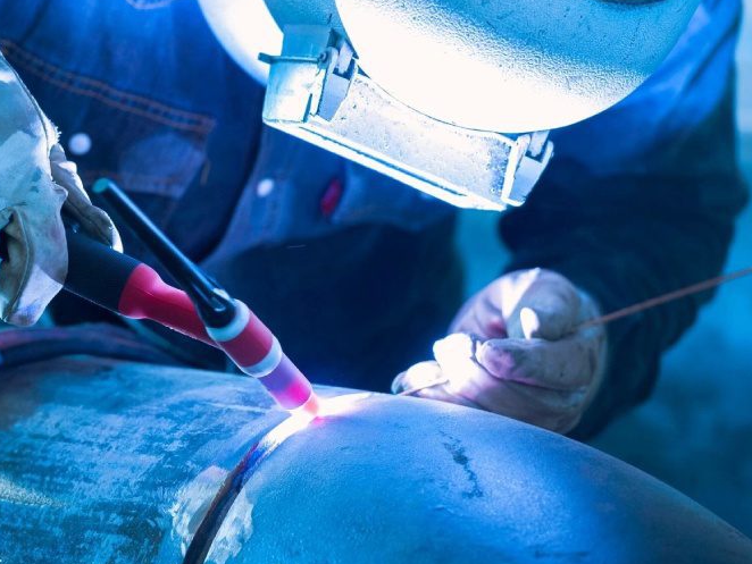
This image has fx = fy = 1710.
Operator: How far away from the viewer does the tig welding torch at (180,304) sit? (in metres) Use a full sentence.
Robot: From where the picture was taken, the tig welding torch at (180,304) is about 0.861 metres away.
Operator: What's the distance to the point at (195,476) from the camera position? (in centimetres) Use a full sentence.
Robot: The distance between the lens and the point at (195,476) is 83.6 centimetres.
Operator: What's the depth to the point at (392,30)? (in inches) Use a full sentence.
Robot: The point at (392,30) appears at a camera distance of 34.8 inches.
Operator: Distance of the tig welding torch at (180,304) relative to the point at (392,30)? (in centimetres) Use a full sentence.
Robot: In the real scene, the point at (392,30) and the tig welding torch at (180,304) are separated by 18.0 centimetres, point to point.
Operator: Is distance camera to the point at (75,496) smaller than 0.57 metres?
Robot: No
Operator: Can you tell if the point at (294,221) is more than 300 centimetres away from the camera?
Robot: No
